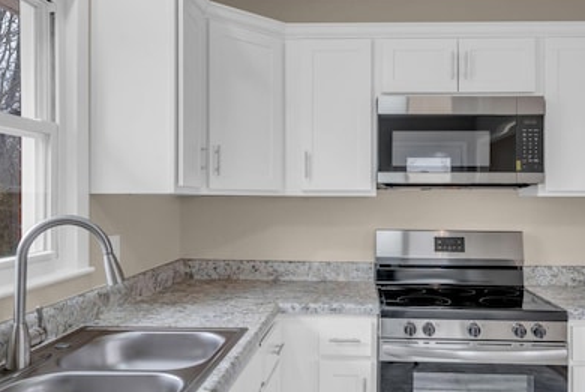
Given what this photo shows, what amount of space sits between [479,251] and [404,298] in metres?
0.59

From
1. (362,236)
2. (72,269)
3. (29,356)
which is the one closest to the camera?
(29,356)

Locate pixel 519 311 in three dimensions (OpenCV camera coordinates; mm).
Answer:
(951, 483, 2086)

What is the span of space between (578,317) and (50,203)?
6.85ft

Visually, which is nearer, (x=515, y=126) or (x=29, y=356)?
(x=29, y=356)

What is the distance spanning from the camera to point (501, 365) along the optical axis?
208 centimetres

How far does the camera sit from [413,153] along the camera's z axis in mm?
2434

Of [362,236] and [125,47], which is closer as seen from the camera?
[125,47]

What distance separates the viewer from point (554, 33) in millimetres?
2388

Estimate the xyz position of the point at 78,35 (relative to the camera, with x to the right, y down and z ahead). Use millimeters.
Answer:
(-748, -567, 1948)

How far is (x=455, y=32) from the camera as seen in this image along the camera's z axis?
2.45 metres

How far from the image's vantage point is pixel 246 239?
2.91 m

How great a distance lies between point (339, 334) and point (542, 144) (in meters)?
1.27

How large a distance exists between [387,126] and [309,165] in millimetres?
421

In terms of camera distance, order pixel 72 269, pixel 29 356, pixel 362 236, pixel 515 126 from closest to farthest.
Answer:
1. pixel 29 356
2. pixel 72 269
3. pixel 515 126
4. pixel 362 236

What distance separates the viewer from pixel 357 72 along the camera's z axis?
252cm

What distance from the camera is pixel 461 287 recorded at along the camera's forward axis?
2645 millimetres

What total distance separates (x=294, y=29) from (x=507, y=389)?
1896 mm

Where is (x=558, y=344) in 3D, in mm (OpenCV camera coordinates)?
(1108, 618, 2057)

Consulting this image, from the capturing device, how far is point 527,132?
234cm

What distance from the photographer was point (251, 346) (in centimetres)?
167

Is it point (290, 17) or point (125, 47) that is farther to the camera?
point (290, 17)

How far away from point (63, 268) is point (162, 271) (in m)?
0.73
